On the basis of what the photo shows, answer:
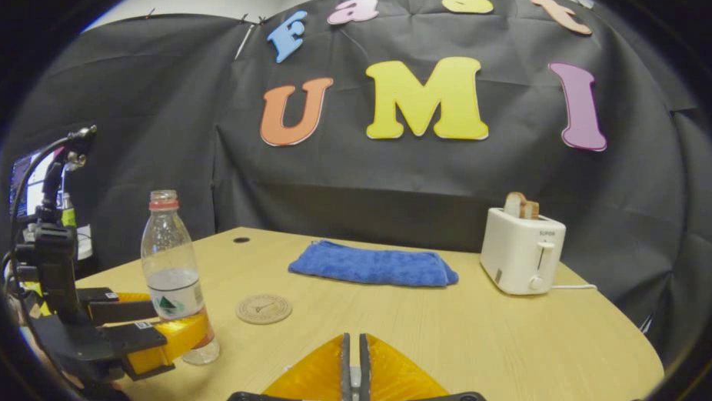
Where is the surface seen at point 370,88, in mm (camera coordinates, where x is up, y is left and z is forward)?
(422, -48, 728)

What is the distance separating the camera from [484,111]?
563 mm

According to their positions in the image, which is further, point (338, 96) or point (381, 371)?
point (338, 96)

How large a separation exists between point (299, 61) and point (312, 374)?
112.1 cm

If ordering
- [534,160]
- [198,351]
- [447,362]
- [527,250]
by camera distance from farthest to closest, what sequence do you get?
1. [534,160]
2. [527,250]
3. [447,362]
4. [198,351]

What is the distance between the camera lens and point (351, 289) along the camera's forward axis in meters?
0.428

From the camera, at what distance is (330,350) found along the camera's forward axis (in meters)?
0.107

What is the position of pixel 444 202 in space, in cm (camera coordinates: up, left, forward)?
(-0.1, -24.0, 63.9)

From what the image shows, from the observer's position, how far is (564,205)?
1.580 feet

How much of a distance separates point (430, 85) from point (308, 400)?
2.557 feet

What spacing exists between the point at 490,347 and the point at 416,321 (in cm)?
12.4

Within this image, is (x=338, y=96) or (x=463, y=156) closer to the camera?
(x=463, y=156)

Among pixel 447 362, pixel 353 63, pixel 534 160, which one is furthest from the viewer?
pixel 353 63

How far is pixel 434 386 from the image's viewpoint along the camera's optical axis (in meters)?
0.068

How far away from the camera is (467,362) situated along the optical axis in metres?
0.210

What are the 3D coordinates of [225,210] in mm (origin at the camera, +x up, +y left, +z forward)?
(-37, 605, 1024)

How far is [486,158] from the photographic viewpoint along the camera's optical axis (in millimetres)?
575

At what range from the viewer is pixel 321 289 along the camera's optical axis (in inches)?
16.59

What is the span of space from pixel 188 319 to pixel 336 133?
0.728 metres

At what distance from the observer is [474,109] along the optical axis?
22.72 inches

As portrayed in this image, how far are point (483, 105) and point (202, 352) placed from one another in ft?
2.662

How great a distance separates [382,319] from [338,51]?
983 mm

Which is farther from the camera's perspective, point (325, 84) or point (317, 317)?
point (325, 84)
